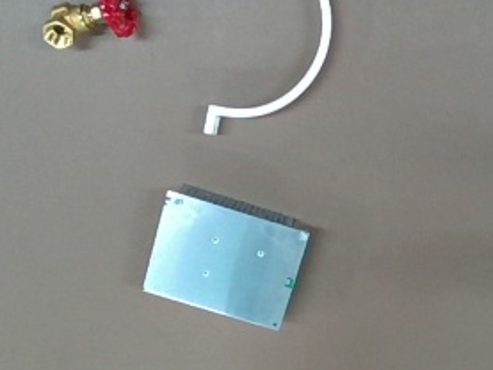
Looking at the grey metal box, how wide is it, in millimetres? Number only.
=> 129
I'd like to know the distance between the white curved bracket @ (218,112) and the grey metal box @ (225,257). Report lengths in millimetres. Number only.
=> 127
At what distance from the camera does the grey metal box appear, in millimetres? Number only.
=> 614
